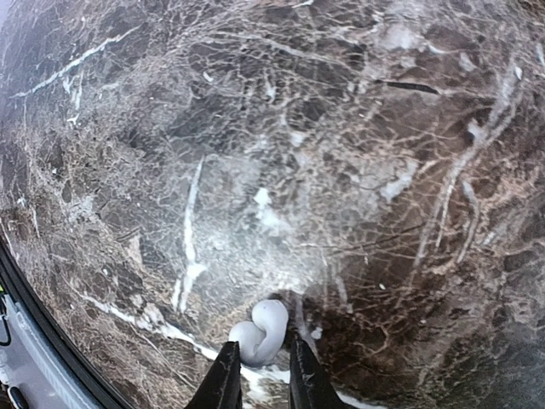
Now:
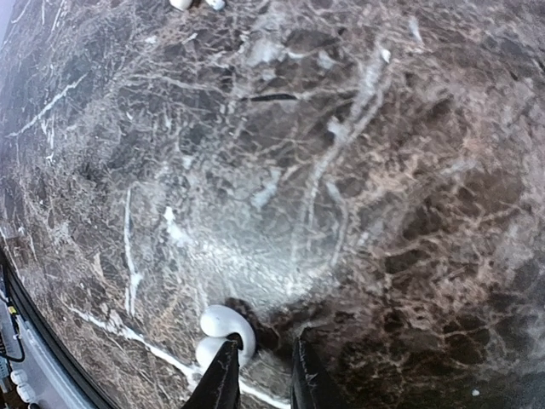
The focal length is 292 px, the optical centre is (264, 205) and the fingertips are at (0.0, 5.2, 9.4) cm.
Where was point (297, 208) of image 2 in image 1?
[432, 203]
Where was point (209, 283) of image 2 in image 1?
[310, 278]
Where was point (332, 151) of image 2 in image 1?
[470, 151]
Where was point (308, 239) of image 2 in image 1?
[439, 236]
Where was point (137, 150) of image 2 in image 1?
[218, 117]
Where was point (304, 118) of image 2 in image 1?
[445, 114]
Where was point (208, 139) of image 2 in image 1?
[329, 116]
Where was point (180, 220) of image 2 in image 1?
[278, 204]
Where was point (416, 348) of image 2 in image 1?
[514, 341]
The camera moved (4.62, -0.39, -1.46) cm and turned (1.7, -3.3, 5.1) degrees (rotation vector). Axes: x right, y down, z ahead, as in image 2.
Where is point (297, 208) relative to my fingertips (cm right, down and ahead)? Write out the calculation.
Match in image 1: (432, 203)
Lens distortion: too large to triangulate
Depth ≈ 9.3 cm
Right of the camera = (x − centre x) × depth / focal length = (297 − 264) × 9.3 / 292 = 1.1 cm
Down from the camera = (y − centre y) × depth / focal length = (208 − 205) × 9.3 / 292 = 0.1 cm
Offset = (right, down, depth) − fingertips = (1.1, 0.1, 9.3) − (0.0, 5.2, 9.4) = (1.1, -5.1, -0.1) cm
If I closed now, would that point be between the fingertips? no
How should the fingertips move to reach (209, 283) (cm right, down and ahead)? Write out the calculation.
Match in image 1: (310, 278)
Lens distortion: small
Without the rotation = (310, 278) rotated by (-1.7, 3.3, -5.1) degrees = (335, 283)
Parallax in x = 335 − 209 = 126 px
Pixels from centre = 335 − 264 = 71 px
Depth = (focal length × move right − pixels from centre × move ahead) / parallax = (292 × 4.62 − 71 × (-1.46)) / 126 = (1349.04 − (-103.66)) / 126 = 1452.7 / 126 = 11.5 cm
Right of the camera = (x − centre x) × depth / focal length = (209 − 264) × 11.5 / 292 = -2.2 cm
Down from the camera = (y − centre y) × depth / focal length = (283 − 205) × 11.5 / 292 = 3.1 cm
Offset = (right, down, depth) − fingertips = (-2.2, 3.1, 11.5) − (0.0, 5.2, 9.4) = (-2.2, -2.1, 2.1) cm
If I closed now, would that point be between the fingertips? no
